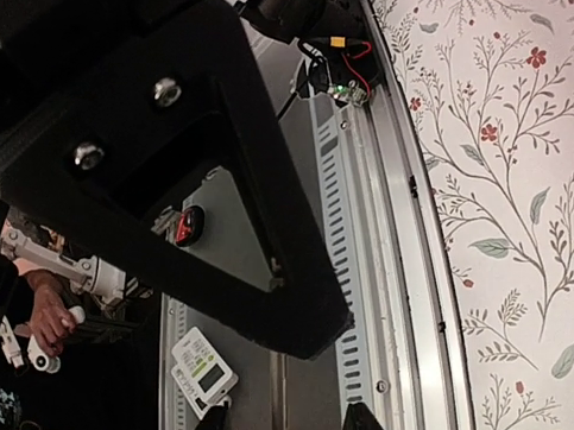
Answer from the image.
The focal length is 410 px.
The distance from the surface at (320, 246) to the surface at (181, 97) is 4 centimeters.
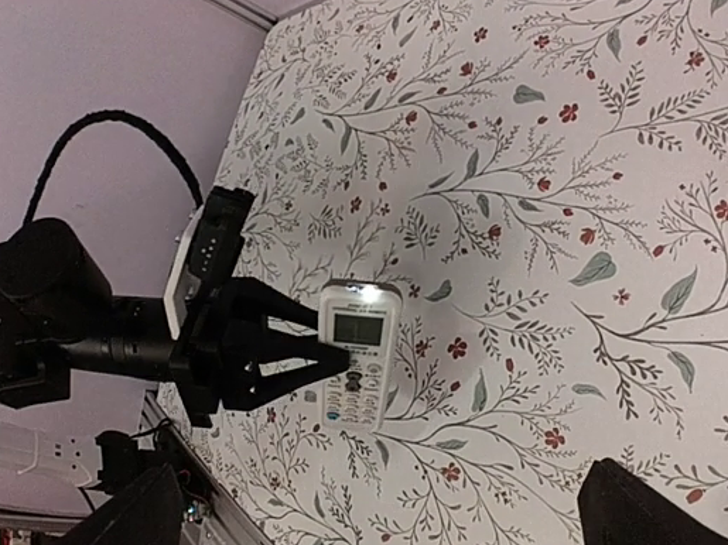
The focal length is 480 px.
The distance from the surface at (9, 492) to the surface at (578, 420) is 92 centimeters.
